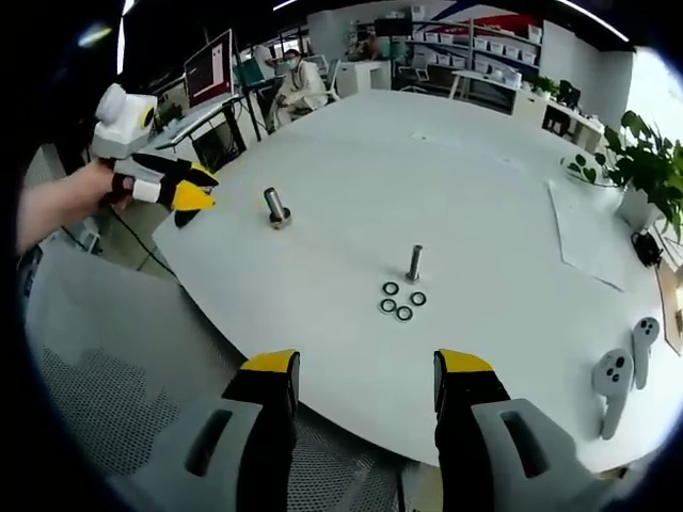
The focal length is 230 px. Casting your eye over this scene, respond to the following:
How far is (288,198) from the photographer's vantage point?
1.295 ft

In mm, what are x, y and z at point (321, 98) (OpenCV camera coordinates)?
(-412, -1753, 2085)

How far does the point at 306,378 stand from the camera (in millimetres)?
206

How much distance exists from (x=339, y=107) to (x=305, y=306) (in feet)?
2.708

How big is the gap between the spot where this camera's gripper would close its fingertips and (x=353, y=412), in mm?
114

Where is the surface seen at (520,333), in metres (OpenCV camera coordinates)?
(0.192, 0.095, 0.205)

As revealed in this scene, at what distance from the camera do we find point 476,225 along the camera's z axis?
313 millimetres

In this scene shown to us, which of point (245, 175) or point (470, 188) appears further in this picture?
point (245, 175)

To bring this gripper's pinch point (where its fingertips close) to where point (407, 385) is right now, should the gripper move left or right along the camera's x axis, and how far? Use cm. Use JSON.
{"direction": "right", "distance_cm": 3.7}

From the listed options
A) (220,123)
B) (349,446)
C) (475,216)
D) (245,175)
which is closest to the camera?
(349,446)

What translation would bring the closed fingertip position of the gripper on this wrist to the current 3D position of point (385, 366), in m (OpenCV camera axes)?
(0.017, 0.059, 0.081)

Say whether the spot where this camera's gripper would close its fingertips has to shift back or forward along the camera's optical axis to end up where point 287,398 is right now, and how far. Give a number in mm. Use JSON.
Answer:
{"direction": "back", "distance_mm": 59}

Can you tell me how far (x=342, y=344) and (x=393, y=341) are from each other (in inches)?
2.15

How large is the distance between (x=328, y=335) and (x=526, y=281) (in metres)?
0.269

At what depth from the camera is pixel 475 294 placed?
9.66 inches

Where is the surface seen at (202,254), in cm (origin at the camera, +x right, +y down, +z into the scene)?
(-27.9, 0.1, 33.3)

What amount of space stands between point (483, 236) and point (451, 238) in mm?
54

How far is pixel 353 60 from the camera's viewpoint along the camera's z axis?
3.421 m

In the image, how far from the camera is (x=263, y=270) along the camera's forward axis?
0.978ft

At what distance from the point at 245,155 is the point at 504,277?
2.301ft

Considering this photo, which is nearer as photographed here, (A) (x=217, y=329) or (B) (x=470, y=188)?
(A) (x=217, y=329)

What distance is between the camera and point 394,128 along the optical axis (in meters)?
0.567

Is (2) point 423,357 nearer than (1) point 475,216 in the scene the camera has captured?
Yes

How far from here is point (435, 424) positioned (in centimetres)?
16.3

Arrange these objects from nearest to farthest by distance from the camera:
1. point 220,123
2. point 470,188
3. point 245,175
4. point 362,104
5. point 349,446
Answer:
point 349,446
point 470,188
point 245,175
point 362,104
point 220,123

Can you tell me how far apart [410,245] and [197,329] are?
327 mm

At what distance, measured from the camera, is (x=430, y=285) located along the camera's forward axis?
261mm
